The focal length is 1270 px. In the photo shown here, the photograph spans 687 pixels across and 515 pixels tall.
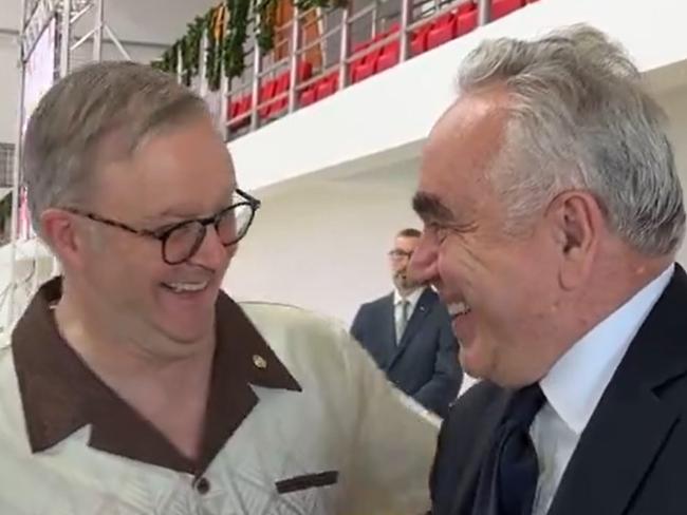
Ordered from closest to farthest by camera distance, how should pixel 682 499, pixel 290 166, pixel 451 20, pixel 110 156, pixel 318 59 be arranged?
pixel 682 499, pixel 110 156, pixel 451 20, pixel 290 166, pixel 318 59

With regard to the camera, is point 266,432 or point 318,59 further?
point 318,59

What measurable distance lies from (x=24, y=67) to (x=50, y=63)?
2.46 meters

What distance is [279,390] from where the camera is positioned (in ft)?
5.83

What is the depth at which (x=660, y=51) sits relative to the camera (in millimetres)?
3785

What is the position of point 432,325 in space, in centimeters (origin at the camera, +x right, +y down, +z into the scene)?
(32, 25, 459)

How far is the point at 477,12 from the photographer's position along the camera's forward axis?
5.41 meters

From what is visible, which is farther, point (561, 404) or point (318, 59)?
point (318, 59)

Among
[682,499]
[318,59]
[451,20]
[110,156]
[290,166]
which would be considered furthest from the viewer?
[318,59]

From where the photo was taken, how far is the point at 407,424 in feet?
6.23

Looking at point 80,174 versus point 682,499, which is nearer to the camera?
point 682,499

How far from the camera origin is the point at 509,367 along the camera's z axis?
1433mm

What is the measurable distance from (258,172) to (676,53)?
16.2ft

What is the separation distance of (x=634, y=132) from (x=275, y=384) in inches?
26.0

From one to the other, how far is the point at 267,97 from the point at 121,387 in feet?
26.4

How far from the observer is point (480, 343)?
145 cm

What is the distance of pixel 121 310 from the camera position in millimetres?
1578

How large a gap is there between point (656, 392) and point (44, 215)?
2.51ft

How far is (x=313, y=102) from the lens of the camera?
7.89 metres

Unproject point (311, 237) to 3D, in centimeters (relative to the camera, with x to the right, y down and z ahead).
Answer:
(-26, -16, 1016)

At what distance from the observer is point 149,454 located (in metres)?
1.63

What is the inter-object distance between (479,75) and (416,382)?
3.12m

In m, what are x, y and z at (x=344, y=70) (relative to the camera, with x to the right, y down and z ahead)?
(0.00, -1.06, 7.13)
